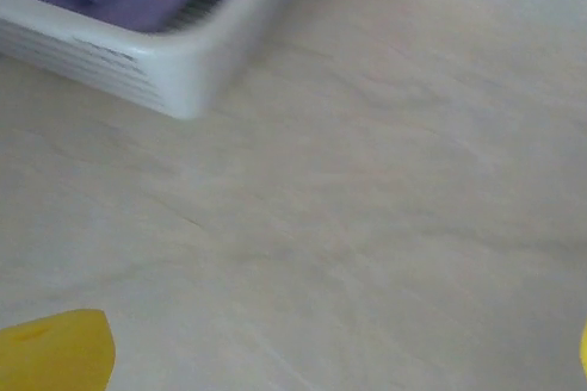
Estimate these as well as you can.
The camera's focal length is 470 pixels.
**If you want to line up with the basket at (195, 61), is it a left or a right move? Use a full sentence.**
In the photo, the basket at (195, 61) is found to the left of the gripper.

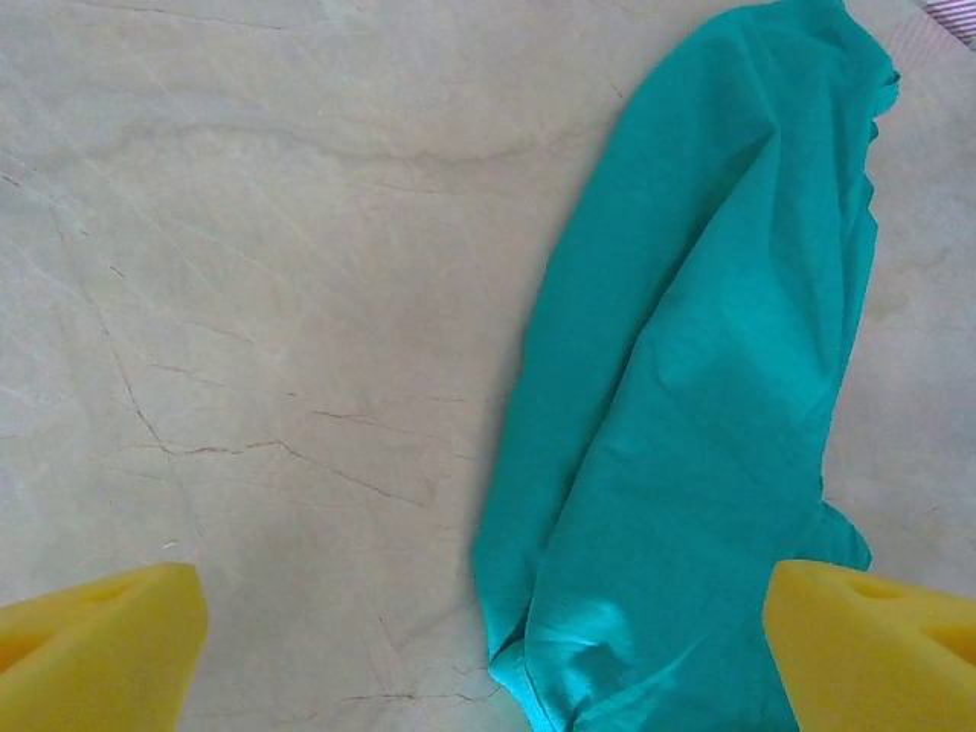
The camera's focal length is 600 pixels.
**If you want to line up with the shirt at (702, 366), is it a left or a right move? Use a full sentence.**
In the photo, the shirt at (702, 366) is found to the right of the gripper.

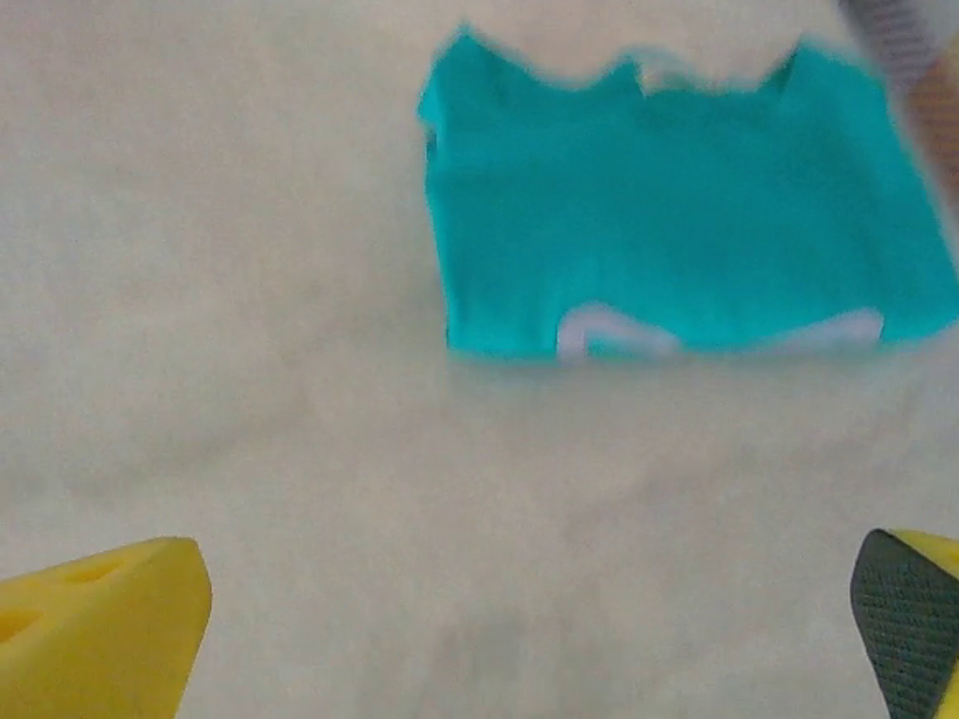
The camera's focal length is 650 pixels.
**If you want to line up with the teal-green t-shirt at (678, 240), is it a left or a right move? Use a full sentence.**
In the photo, the teal-green t-shirt at (678, 240) is found to the right of the gripper.

